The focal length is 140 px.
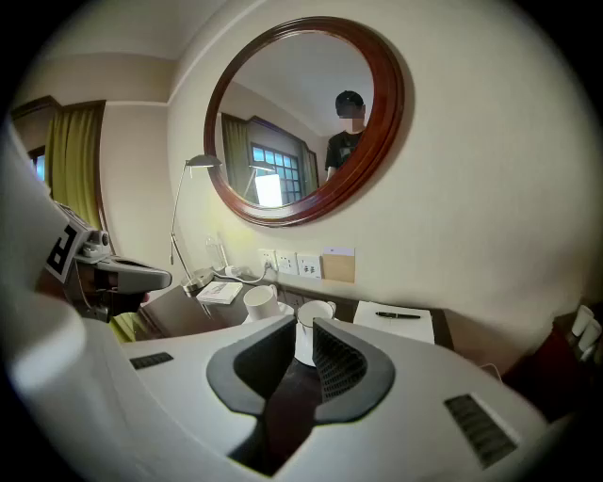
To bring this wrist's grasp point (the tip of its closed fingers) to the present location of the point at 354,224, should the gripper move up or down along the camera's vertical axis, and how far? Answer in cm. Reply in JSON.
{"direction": "up", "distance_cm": 10.5}

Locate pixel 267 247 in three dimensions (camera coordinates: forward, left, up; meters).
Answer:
(0.557, 0.145, -0.013)

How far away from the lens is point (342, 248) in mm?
406

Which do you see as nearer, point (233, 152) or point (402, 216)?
point (402, 216)

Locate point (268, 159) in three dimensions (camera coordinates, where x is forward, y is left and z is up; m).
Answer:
(0.411, 0.114, 0.273)

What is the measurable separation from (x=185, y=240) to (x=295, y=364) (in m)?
1.38

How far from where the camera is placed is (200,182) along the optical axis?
675 millimetres

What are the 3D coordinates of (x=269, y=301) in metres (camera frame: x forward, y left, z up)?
(0.337, 0.084, -0.146)

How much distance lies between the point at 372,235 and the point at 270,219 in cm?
32.1

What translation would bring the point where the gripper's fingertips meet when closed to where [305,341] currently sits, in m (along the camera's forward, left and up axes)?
(0.199, -0.013, -0.184)

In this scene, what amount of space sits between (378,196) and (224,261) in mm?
813

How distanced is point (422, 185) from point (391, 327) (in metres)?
0.35

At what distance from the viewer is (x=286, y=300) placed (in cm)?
47.5

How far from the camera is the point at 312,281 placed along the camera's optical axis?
0.50 m

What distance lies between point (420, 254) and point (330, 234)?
0.25 metres

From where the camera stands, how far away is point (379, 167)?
277 millimetres

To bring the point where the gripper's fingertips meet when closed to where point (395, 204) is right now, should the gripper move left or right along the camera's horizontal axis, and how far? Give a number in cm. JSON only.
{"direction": "right", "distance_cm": 22.8}

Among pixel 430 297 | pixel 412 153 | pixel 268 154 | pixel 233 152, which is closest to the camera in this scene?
pixel 412 153

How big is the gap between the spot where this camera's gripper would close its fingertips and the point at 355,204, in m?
0.32

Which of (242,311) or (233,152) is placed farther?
(233,152)

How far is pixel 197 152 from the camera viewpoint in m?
0.61

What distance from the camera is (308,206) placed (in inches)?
15.31

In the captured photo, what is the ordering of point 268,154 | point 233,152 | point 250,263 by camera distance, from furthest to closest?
point 250,263 > point 233,152 > point 268,154

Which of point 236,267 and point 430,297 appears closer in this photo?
point 430,297

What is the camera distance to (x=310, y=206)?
386 mm

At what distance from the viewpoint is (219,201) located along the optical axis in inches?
24.90

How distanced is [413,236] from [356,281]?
0.21 m
